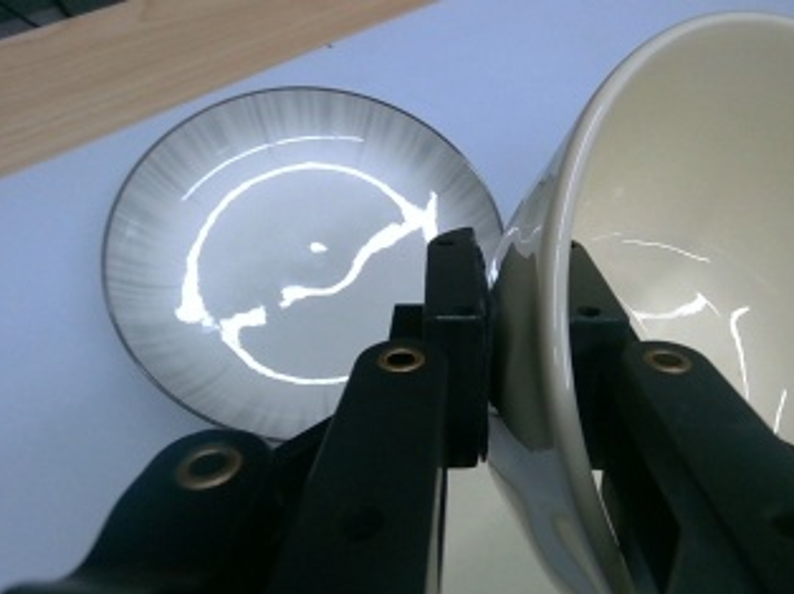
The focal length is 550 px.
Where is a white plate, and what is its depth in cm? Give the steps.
Position in the image: (269, 254)
Edge pixels: (147, 371), (409, 114)
Apparent size = sqrt((409 - 147)^2 + (371 - 114)^2) = 367 px
True size ≈ 17.7 cm
Depth = focal length * true size / apparent size = 550 * 17.7 / 367 = 26.5 cm
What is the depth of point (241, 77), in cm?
33.9
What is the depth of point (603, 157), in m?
0.141
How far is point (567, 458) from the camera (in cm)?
7.5
